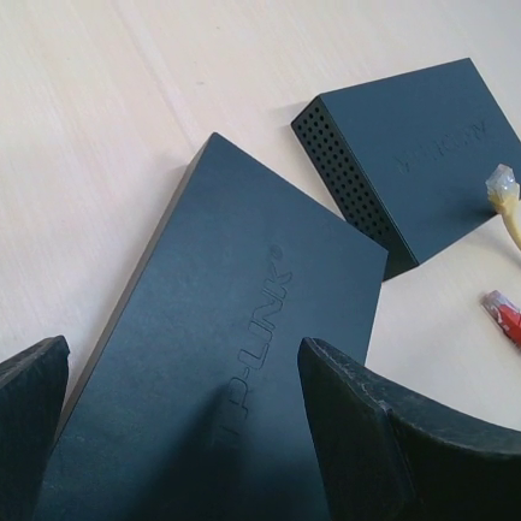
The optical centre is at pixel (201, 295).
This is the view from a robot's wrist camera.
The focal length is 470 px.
Relative to the gripper's fingertips, what are the x, y and z of the black TP-LINK switch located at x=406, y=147? Camera axes x right, y up, z backward; units inches.

(4.6, 3.8, -4.1)

